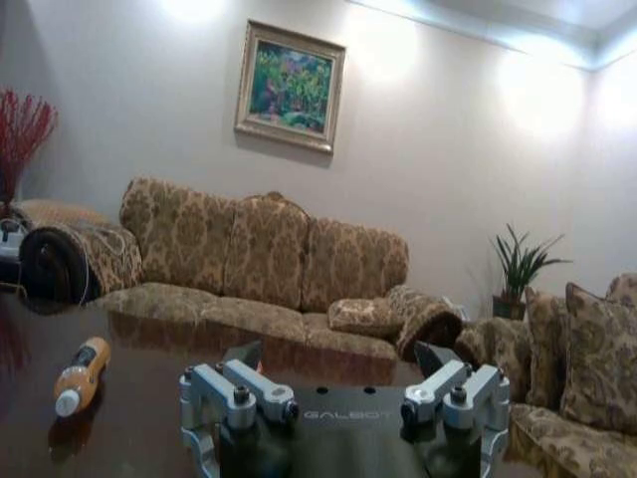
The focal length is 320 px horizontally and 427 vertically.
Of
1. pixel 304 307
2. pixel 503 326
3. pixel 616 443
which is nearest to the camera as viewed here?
pixel 616 443

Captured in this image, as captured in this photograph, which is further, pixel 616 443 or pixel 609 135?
pixel 609 135

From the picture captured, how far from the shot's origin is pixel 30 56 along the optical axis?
7.745ft

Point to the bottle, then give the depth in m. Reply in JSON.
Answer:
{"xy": [81, 372], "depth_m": 0.621}

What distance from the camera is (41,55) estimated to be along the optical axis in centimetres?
236.9

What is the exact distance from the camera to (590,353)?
128.3 centimetres

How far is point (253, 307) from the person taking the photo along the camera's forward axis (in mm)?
1936

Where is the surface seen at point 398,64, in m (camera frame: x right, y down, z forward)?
(0.640, -1.116, 2.676)

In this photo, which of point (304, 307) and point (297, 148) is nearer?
point (304, 307)

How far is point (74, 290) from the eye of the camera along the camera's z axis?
1583mm

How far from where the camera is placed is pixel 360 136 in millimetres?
2659

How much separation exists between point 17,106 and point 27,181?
0.403 m

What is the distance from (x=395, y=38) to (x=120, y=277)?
2.417 meters

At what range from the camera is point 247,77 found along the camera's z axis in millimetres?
2533

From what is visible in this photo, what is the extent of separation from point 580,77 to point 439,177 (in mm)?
1470

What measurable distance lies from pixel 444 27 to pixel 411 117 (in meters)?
0.638

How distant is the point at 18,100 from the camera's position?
88.15 inches

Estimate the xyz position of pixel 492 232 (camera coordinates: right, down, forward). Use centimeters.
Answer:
(148.2, -6.9, 278.9)
